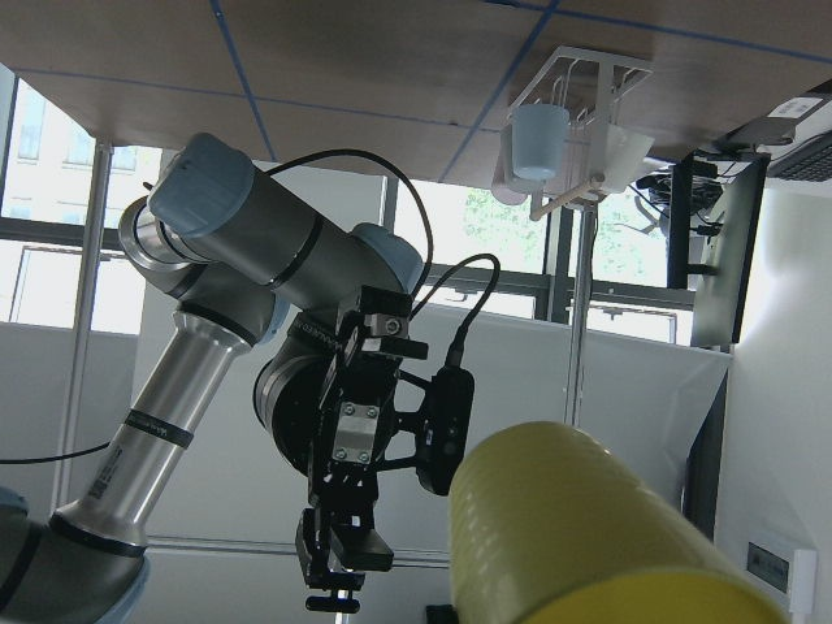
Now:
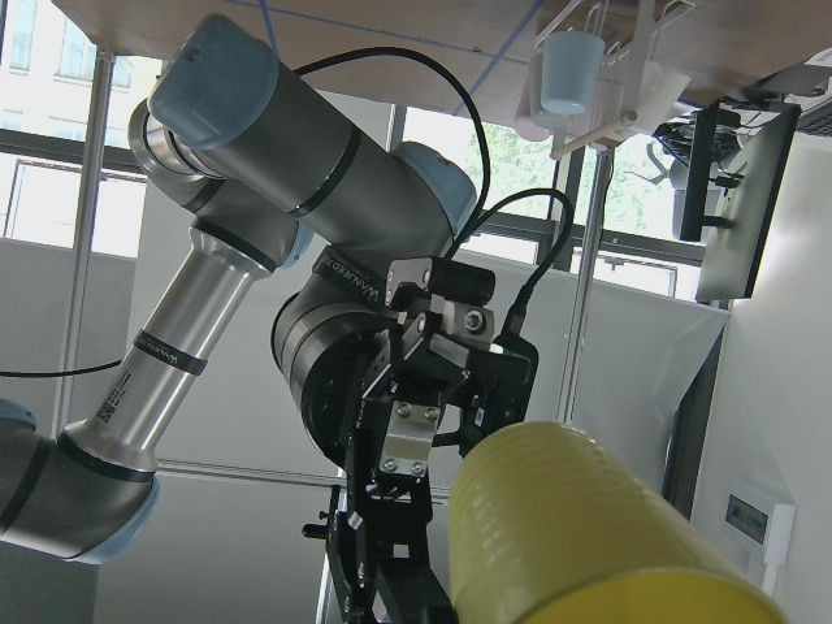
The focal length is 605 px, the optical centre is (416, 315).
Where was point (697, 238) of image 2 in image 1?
[684, 286]
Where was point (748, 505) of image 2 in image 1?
[767, 552]
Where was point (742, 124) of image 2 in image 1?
[719, 174]
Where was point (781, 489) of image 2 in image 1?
[801, 534]
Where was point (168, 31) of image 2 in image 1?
[161, 122]
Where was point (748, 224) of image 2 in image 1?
[730, 270]
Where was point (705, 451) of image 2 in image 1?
[721, 499]
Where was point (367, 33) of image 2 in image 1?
[349, 113]
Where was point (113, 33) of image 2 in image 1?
[111, 126]
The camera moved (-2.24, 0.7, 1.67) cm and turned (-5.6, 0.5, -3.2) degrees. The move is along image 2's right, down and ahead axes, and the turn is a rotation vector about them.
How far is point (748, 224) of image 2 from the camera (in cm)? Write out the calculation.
Match in image 1: (730, 270)
Lens distortion: small
Corrected for the turn = (730, 270) rotated by (5.6, -0.5, 3.2) degrees = (730, 228)
Parallax in x = 730 - 748 = -18 px
Pixels from centre = 730 - 416 = 314 px
Depth = (focal length * move right - pixels from centre * move ahead) / parallax = (605 * (-2.24) - 314 * 1.67) / (-18) = (-1355.2 - 524.38) / (-18) = -1879.58 / (-18) = 104.4 cm
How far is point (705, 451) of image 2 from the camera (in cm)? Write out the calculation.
Match in image 1: (721, 499)
Lens distortion: small
Corrected for the turn = (721, 499) rotated by (5.6, -0.5, 3.2) degrees = (698, 451)
Parallax in x = 698 - 705 = -7 px, too small to triangulate
Depth: about 294.8 cm
